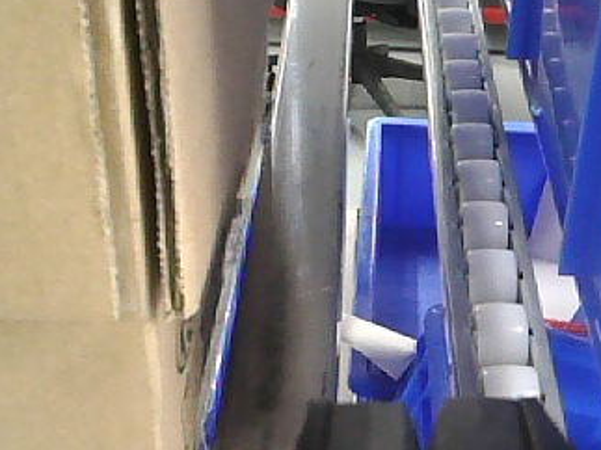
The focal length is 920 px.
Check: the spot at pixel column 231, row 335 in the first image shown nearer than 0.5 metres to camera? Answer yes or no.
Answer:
Yes
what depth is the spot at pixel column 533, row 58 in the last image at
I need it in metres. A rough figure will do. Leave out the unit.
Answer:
0.55
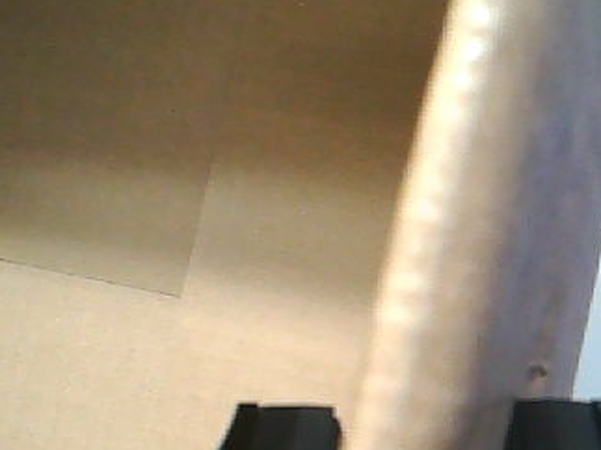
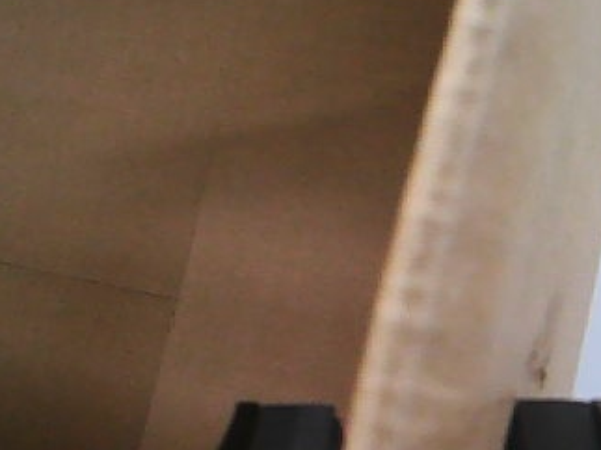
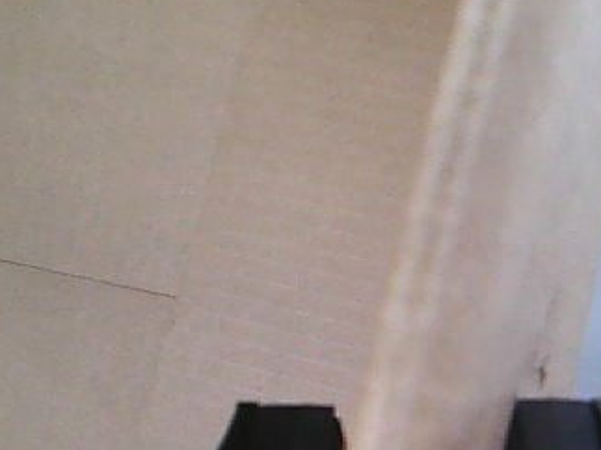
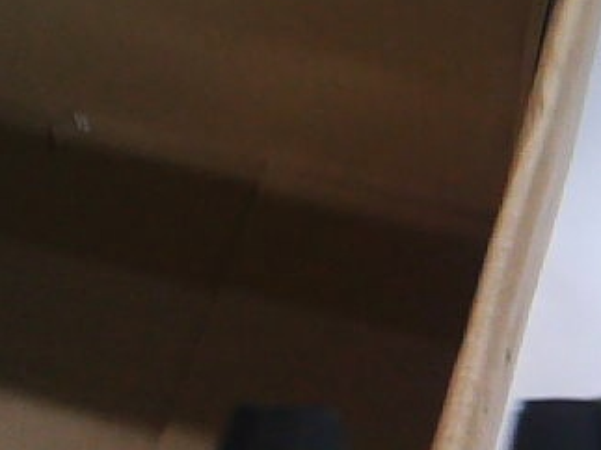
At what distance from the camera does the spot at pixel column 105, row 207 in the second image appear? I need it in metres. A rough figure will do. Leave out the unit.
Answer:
0.36
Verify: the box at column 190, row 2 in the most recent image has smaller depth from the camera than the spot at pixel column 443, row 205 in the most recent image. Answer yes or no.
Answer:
Yes
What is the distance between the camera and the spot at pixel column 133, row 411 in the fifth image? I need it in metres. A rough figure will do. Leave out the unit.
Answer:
0.43
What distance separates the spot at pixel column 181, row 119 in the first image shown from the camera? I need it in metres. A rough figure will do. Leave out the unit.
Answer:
0.20
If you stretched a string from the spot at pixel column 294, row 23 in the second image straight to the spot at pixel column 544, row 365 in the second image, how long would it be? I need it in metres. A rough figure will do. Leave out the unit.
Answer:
0.24
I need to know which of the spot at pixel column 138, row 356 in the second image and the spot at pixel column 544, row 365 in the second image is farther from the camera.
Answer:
spot at pixel column 138, row 356 in the second image
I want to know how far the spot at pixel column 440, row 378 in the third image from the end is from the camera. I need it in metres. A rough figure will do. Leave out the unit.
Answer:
0.07
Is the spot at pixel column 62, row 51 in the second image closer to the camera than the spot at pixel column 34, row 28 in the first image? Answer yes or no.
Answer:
No
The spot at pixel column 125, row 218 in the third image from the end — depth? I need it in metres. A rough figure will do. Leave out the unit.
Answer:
0.37
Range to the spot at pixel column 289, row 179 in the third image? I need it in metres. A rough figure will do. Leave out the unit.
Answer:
0.35
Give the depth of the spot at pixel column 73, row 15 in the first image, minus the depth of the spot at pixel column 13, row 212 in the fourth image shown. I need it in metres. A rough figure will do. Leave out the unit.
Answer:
-0.21
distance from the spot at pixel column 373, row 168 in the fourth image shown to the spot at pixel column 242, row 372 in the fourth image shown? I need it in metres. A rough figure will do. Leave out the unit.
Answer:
0.08
